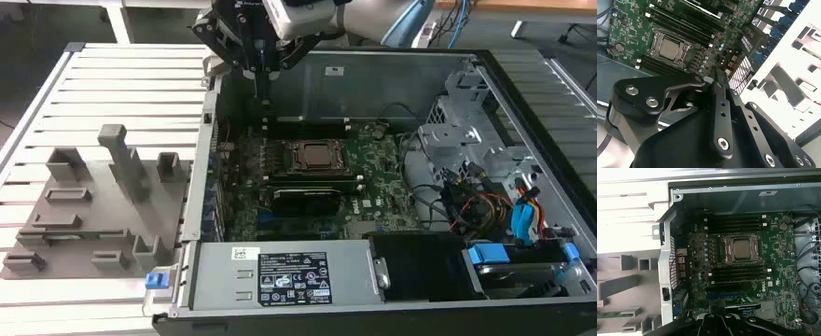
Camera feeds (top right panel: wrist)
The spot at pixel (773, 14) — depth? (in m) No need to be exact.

Approximately 0.30 m

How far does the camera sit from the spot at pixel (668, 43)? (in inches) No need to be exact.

Approximately 13 in

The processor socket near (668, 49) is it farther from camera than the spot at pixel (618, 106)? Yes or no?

Yes

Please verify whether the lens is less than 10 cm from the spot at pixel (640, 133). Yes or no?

Yes

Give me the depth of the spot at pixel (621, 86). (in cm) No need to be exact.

Approximately 7 cm

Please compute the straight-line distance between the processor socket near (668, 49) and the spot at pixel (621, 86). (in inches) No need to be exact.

Approximately 11 in

